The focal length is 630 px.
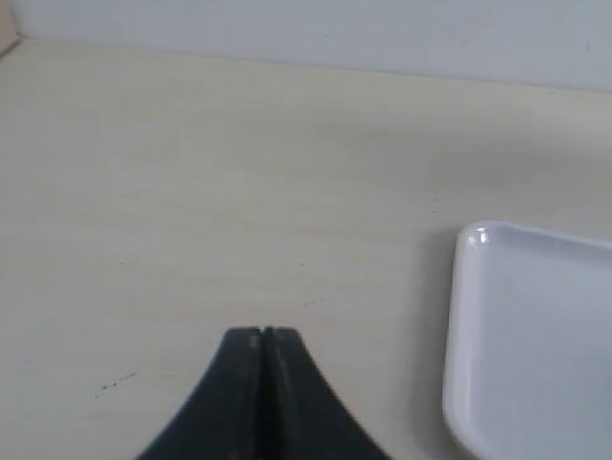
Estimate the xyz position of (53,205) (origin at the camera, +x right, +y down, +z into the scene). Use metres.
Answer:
(-0.181, -0.018, 0.447)

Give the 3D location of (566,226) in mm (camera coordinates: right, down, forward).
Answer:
(186, -3, 475)

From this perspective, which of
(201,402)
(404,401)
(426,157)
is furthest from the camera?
(426,157)

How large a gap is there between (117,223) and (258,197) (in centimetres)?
10.5

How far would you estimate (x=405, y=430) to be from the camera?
322 mm

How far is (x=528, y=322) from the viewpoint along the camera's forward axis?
15.29 inches

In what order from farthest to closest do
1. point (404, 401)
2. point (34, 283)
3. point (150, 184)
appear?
1. point (150, 184)
2. point (34, 283)
3. point (404, 401)

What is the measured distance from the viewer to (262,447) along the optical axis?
0.100 m

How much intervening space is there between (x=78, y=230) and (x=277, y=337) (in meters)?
0.349

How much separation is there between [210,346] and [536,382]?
0.175 metres

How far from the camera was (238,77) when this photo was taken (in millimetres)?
648

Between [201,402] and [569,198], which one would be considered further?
[569,198]

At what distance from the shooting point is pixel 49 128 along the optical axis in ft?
1.754

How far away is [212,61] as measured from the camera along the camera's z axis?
677 millimetres

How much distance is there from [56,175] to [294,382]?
43.2 cm

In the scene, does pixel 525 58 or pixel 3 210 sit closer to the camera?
pixel 3 210

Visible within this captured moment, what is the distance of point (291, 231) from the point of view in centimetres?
44.4

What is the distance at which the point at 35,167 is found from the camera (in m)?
0.483

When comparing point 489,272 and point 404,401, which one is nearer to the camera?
point 404,401

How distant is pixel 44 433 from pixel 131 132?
29.8cm

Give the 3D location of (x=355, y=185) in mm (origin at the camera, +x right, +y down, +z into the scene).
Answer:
(38, -34, 498)

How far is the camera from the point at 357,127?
57.8 centimetres

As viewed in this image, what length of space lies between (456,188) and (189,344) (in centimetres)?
25.5
